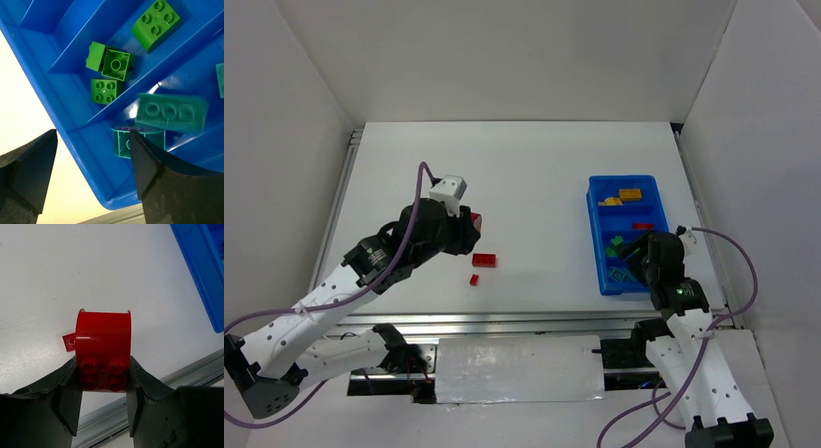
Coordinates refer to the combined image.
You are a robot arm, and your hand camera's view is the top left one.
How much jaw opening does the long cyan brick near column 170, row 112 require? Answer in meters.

I'd say 0.034 m.

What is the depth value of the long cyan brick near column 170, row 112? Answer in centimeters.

Its depth is about 17.7 cm.

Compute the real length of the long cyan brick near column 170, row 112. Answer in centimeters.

Around 6.2 cm, longest side.

